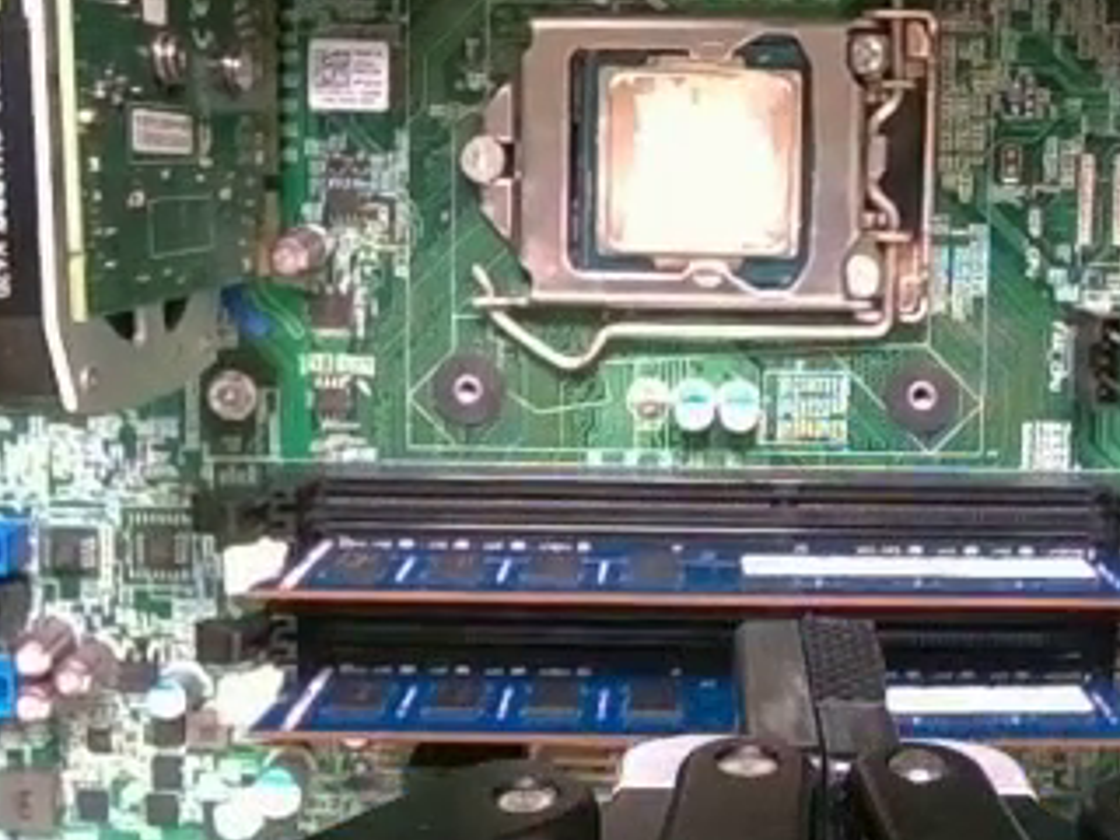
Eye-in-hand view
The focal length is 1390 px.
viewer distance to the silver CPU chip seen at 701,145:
22.2 centimeters
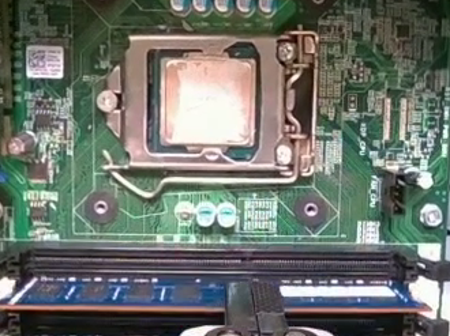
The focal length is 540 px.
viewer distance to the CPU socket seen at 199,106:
18.5 centimeters
